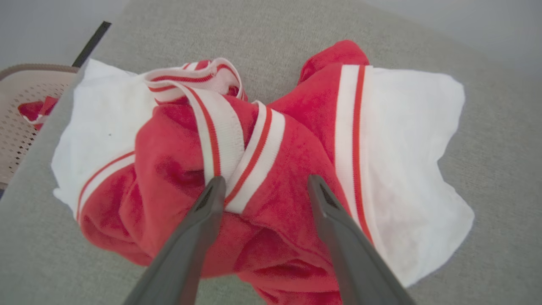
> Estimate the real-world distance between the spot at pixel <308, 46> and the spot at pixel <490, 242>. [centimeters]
26.3 centimeters
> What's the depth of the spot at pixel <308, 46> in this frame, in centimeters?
23.9 centimeters
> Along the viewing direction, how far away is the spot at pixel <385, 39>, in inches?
10.0 inches
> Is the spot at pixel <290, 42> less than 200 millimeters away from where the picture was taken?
No
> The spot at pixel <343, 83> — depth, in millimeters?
150 millimeters
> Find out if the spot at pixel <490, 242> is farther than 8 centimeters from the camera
Yes
